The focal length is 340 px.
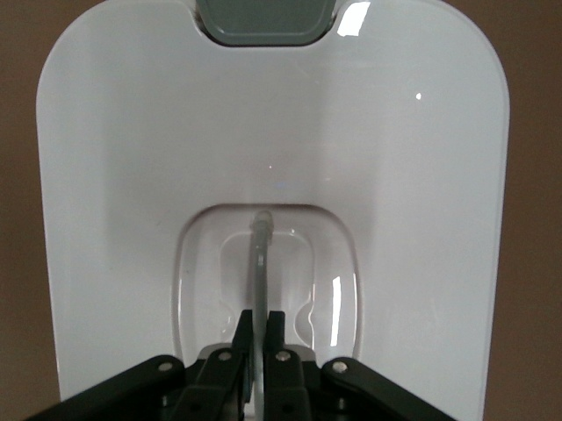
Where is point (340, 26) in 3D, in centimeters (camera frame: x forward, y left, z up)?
(15.4, -2.6, 8.6)

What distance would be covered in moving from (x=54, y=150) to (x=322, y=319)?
0.160 metres

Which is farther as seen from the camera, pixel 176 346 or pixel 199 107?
pixel 176 346

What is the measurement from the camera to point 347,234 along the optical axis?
171mm

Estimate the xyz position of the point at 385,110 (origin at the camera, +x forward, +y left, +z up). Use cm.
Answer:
(16.1, -4.8, 5.0)

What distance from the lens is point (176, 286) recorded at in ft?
0.588

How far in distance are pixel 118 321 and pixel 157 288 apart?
28 millimetres

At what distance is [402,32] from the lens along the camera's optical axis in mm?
154

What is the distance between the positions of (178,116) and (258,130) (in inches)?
1.55

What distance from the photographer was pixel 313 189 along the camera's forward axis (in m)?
0.168

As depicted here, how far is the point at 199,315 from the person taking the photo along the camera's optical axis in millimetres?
182

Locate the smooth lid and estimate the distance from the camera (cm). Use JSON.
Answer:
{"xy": [273, 132], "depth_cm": 16.2}

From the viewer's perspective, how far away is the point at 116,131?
0.543 ft

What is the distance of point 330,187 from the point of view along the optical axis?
167 mm

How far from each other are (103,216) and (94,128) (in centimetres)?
4.4

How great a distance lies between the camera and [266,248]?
163mm
